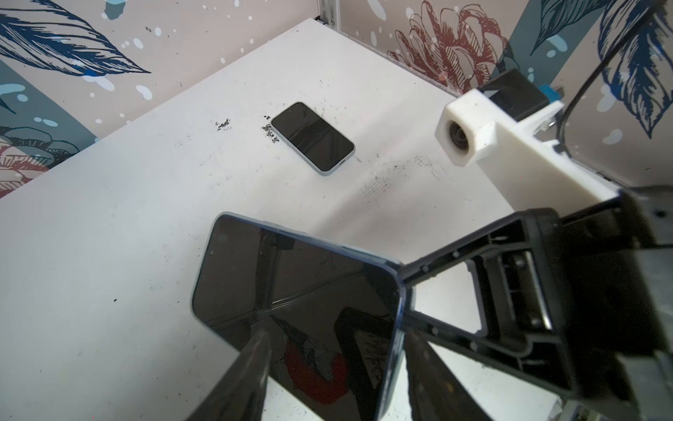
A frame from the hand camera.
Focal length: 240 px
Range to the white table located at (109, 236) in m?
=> In this image, the depth of the white table is roughly 0.340m.
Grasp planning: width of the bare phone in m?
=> The real width of the bare phone is roughly 0.073m.
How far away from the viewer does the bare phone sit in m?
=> By my estimate, the bare phone is 0.392m from the camera.
